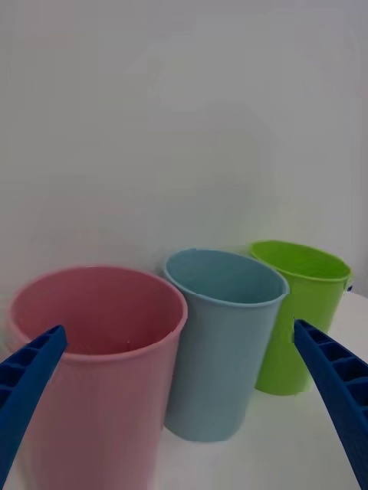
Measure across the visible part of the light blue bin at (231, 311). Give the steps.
Actual size ≈ 26.5 cm
Edges: (226, 252), (227, 438)
Size in pixels = sqrt((227 - 226)^2 + (438 - 252)^2) = 186 px
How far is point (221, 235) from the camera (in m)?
0.51
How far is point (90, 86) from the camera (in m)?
0.32
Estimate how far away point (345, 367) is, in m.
0.11
